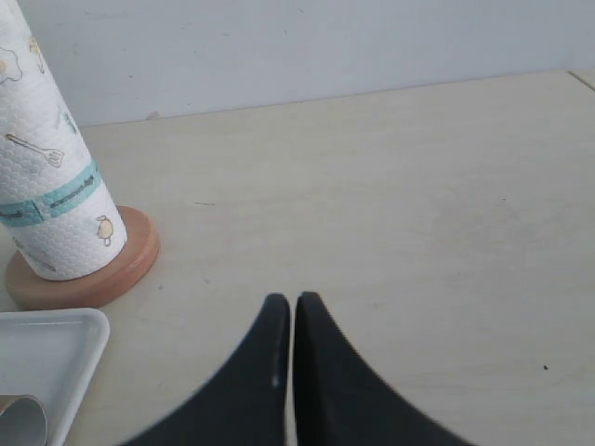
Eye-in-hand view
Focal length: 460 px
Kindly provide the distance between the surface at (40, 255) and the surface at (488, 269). approx. 13.6 inches
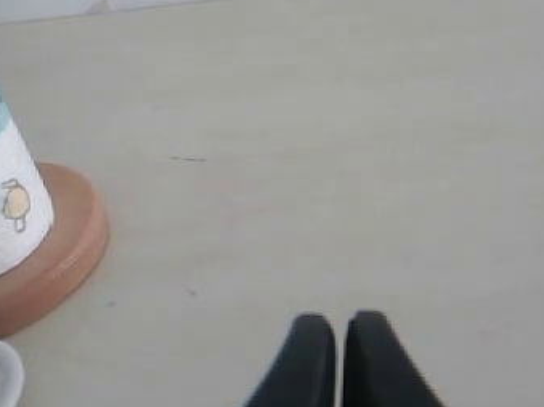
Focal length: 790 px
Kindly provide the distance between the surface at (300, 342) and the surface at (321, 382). approx. 0.5 inches
